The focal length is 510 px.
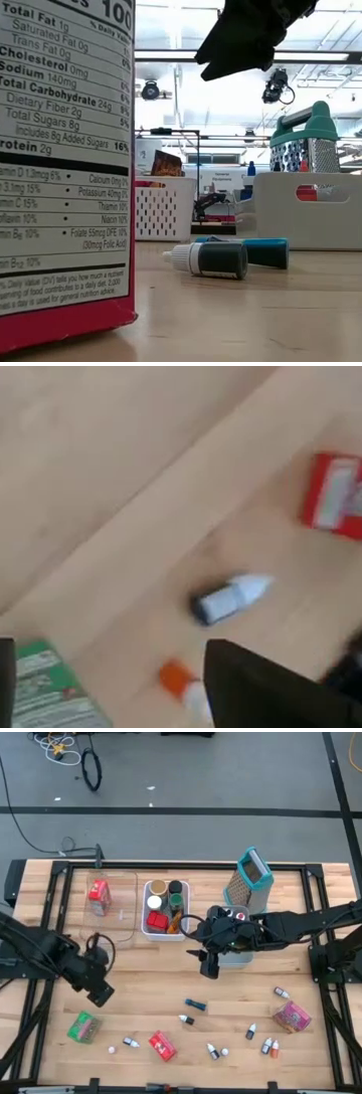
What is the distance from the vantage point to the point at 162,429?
0.256 metres

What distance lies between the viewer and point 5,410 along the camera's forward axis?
0.692 feet

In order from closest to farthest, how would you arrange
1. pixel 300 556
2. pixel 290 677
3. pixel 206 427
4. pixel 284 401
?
pixel 290 677 < pixel 206 427 < pixel 284 401 < pixel 300 556

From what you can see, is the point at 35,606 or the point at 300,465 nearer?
the point at 35,606

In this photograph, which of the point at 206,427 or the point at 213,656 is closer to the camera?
the point at 213,656

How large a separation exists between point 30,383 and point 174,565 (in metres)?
0.121

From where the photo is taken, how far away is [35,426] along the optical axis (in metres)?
0.220

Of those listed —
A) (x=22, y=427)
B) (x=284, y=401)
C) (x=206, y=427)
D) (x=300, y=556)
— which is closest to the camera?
(x=22, y=427)

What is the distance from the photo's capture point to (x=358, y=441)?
331 millimetres

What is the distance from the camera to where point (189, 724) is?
320 millimetres

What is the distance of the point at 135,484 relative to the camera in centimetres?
25.5

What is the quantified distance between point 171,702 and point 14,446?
0.178 meters

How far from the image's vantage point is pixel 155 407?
0.822 feet

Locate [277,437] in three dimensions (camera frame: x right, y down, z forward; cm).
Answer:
(5.0, -5.9, 29.7)

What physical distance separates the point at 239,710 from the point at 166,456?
0.608ft

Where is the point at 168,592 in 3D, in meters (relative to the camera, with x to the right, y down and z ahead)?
(-0.008, 0.025, 0.284)

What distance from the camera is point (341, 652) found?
0.379 metres

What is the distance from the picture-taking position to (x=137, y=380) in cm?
24.2

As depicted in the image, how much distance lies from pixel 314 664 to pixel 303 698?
0.302 metres

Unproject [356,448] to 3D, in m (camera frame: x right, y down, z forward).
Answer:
(0.100, -0.057, 0.332)

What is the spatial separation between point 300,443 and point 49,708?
202 millimetres

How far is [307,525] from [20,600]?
17.4 centimetres

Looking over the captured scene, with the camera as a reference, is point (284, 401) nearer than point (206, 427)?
No
